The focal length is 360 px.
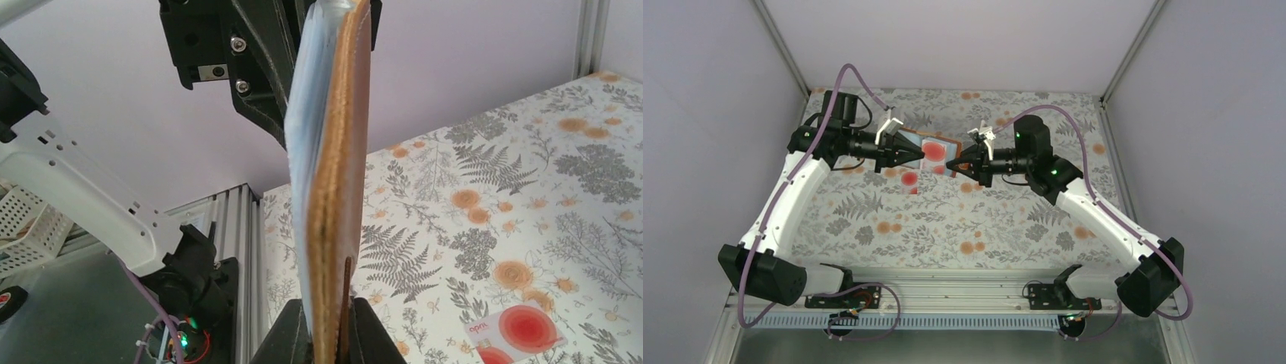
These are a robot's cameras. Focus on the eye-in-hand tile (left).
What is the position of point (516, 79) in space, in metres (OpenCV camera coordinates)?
(0.389, -0.203, 0.716)

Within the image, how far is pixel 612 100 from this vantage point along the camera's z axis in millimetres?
609

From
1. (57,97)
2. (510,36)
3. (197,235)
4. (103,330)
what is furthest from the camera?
(510,36)

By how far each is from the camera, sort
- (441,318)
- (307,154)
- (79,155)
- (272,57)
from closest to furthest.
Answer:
1. (307,154)
2. (272,57)
3. (79,155)
4. (441,318)

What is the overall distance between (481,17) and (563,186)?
1.090ft

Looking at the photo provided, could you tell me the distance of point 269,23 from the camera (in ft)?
0.425

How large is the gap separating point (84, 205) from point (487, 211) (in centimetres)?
50.1

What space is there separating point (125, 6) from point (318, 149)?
2.071 ft

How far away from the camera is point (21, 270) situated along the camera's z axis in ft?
2.566

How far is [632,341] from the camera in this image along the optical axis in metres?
0.340

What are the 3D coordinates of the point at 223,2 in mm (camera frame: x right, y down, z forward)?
(-40, -73, 148)

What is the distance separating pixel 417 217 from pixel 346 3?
495mm

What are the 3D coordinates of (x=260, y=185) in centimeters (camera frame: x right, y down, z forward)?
(-13.0, 0.9, 77.9)

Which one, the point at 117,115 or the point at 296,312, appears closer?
the point at 296,312

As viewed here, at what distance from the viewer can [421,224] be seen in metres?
0.538

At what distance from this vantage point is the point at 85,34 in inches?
22.44

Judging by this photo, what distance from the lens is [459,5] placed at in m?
0.620

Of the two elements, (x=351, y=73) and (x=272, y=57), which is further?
(x=272, y=57)

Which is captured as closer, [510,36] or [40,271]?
[510,36]

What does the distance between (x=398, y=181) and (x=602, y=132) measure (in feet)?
1.071

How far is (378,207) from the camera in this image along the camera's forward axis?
0.594m

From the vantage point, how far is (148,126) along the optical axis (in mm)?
669

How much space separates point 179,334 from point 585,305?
49.0 centimetres
